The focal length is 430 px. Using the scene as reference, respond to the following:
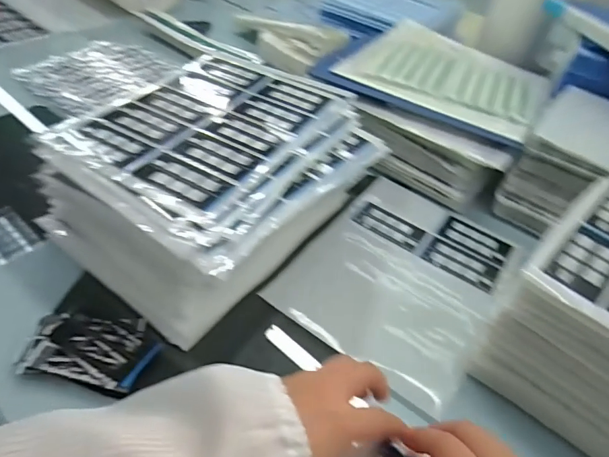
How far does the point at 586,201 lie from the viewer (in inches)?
17.02

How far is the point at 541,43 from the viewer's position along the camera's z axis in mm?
754

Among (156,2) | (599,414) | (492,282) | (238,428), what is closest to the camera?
(238,428)

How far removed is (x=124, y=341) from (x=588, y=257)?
0.411m

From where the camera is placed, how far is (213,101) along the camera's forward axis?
495 mm

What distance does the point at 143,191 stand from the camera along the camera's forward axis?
14.77 inches

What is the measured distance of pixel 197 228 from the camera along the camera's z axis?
0.358m

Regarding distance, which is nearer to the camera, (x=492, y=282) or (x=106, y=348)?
(x=106, y=348)

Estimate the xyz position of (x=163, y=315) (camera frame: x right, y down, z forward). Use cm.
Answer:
(-12.9, 7.9, 38.8)

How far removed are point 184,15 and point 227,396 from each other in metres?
0.996

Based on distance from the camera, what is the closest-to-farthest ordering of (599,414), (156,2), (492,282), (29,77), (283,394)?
(283,394) → (599,414) → (492,282) → (29,77) → (156,2)

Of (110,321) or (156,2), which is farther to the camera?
(156,2)

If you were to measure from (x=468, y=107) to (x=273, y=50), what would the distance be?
392 mm

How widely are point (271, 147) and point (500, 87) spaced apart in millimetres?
388

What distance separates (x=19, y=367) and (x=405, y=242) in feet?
1.338

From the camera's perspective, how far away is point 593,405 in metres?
0.341

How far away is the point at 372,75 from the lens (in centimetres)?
60.9

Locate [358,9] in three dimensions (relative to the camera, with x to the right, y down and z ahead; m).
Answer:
(0.105, -0.430, 0.835)

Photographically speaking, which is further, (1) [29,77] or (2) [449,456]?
(1) [29,77]

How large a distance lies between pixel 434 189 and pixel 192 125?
0.314 m

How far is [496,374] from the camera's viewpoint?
391mm

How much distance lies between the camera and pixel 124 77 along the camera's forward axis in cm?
71.0

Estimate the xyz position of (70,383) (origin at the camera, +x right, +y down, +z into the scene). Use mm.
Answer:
(-196, 130, 357)
